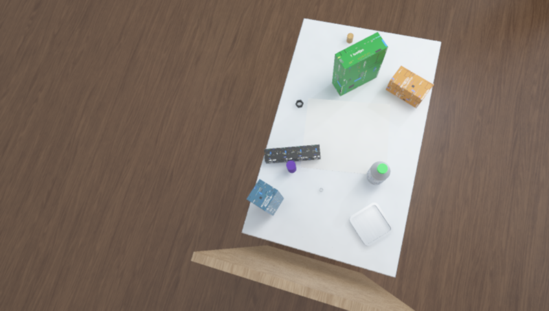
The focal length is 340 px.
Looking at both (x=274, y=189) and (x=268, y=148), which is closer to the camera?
(x=274, y=189)

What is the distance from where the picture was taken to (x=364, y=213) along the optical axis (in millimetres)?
1128

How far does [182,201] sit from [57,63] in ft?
4.496

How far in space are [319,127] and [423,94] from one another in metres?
0.354

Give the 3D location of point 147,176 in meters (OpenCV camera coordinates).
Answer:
(-0.783, 0.129, 2.121)

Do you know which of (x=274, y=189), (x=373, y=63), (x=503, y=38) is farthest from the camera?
(x=503, y=38)

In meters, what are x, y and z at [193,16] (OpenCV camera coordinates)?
(-0.556, -0.951, 2.362)

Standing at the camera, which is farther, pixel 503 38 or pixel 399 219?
pixel 503 38

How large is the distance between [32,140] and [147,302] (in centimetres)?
132.3

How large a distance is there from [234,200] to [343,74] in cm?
116.7

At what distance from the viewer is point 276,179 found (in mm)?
1192

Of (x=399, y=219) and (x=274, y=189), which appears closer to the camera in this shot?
(x=274, y=189)

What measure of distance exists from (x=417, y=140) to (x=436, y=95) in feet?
3.375

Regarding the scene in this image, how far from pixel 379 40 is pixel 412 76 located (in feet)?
0.622

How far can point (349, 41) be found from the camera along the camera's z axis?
4.158 ft

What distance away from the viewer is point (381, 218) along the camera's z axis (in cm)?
111.8

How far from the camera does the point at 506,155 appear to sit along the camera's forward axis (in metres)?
1.904

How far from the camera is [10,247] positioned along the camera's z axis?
2.115 m

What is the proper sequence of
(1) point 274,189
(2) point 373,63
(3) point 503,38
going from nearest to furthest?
(1) point 274,189 → (2) point 373,63 → (3) point 503,38

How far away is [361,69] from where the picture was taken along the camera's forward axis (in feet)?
3.607

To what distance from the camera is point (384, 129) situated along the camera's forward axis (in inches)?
46.81

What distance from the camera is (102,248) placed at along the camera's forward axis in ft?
6.710

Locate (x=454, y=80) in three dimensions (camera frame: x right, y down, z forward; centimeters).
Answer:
(106.7, -44.2, 204.0)
